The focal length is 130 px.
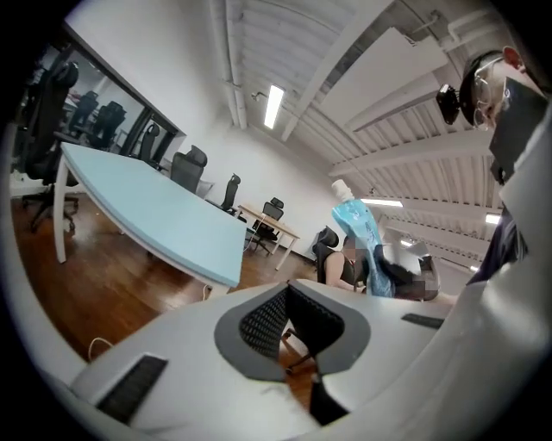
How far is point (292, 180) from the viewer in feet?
11.48

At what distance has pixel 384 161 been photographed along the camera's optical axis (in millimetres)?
1830

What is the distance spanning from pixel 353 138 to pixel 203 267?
292.1cm

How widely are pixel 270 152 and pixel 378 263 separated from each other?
11.889ft

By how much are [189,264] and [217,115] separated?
391.2 centimetres

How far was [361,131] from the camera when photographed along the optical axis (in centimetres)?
187.2

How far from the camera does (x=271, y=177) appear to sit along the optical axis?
335.7 centimetres

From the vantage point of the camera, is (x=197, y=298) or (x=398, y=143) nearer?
(x=197, y=298)

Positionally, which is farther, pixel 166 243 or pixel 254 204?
pixel 254 204

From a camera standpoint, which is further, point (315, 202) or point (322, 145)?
point (315, 202)

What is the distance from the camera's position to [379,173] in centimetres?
258.9

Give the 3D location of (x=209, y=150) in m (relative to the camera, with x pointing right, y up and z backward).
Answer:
(-1.988, 1.675, -2.835)

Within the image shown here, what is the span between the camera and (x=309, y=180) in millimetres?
3600

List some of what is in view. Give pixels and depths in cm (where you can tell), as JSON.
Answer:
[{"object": "light blue table", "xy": [146, 202]}, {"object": "pouch", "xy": [357, 238], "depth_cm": 11.6}]

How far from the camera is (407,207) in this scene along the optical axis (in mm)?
2566

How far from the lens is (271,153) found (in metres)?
3.26

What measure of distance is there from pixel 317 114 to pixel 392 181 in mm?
2247

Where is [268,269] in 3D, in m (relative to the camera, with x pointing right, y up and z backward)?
(-0.314, -0.946, -2.159)
